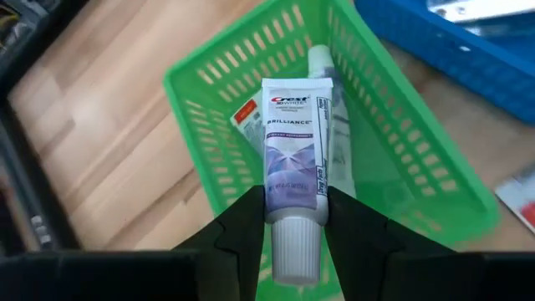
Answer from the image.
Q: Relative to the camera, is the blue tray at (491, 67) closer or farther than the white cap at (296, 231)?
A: farther
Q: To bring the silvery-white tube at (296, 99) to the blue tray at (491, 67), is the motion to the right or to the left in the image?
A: right
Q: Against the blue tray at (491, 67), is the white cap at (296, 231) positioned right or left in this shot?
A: left
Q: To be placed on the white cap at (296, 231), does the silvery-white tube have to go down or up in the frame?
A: down
